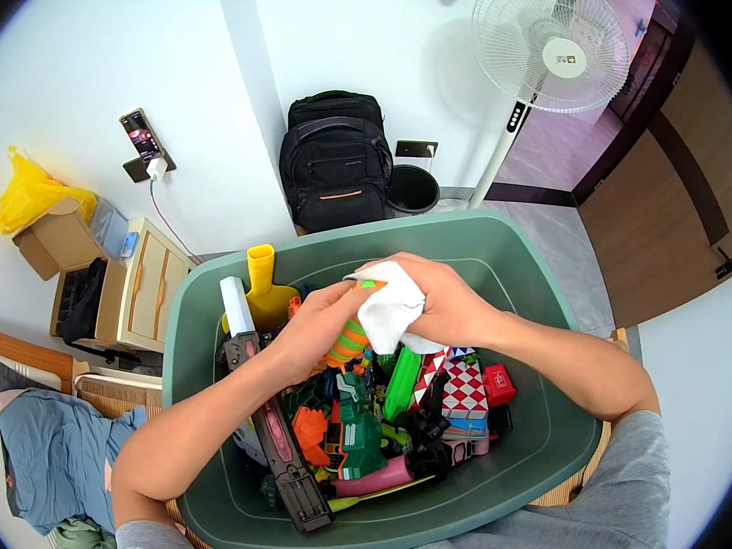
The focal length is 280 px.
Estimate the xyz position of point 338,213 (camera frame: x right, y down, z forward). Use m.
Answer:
(-0.087, -0.195, 0.878)

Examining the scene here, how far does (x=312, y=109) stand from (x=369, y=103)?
17.2cm

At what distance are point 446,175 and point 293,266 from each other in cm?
87.6

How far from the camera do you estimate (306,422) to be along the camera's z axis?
29.8cm

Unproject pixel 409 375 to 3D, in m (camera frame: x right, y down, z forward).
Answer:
(0.071, 0.163, 0.434)

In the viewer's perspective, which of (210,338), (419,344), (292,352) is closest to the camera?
(292,352)

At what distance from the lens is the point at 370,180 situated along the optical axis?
823 mm

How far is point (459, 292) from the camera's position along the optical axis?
0.251 metres

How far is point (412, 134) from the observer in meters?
0.902

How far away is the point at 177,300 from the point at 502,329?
0.390 m

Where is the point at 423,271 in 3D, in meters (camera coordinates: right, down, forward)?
(0.052, -0.003, 0.256)

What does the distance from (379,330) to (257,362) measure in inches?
4.21

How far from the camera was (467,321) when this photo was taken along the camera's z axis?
0.243m

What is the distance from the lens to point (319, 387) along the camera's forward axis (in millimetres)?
339

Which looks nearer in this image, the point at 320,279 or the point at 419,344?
the point at 419,344

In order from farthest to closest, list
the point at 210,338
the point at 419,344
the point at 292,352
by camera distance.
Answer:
the point at 210,338 → the point at 419,344 → the point at 292,352

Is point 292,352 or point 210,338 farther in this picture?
point 210,338

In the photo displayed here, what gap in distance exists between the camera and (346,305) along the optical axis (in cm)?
23.5

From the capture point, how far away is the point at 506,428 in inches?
15.37

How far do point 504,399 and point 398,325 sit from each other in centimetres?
31.0

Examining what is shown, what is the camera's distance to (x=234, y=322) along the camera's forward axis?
32.5 centimetres

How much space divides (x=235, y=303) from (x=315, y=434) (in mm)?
195
